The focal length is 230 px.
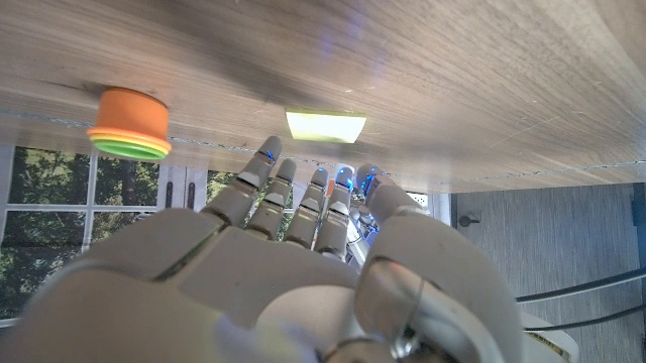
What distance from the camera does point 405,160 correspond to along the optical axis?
378 mm

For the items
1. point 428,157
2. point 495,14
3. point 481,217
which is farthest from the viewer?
point 481,217

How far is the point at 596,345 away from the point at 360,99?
2.14m

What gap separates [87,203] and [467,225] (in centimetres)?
228.7

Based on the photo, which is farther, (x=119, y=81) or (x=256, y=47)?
(x=119, y=81)

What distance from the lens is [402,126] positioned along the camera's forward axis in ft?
0.79

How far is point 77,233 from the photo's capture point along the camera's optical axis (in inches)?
18.28

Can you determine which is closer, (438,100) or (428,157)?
(438,100)

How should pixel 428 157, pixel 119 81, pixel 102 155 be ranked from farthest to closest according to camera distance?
pixel 102 155 → pixel 428 157 → pixel 119 81

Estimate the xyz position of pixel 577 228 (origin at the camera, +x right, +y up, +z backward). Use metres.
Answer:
(1.605, -0.230, -1.447)

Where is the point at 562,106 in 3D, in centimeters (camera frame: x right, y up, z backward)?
(19.3, 6.3, -18.6)

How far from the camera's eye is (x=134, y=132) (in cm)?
18.8

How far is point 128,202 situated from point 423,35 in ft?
2.06

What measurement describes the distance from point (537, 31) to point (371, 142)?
0.610 feet

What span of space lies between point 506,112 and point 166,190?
24.96 inches

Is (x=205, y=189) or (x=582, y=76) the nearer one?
(x=582, y=76)

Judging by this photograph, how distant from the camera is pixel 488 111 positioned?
0.20m

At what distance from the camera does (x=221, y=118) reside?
245mm

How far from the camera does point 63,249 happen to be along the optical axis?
1.492 ft

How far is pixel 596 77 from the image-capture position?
14.8 cm

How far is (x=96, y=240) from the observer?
0.48 metres

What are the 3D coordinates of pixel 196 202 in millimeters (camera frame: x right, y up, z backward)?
(-323, -29, -558)

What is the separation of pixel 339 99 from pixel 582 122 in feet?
0.75
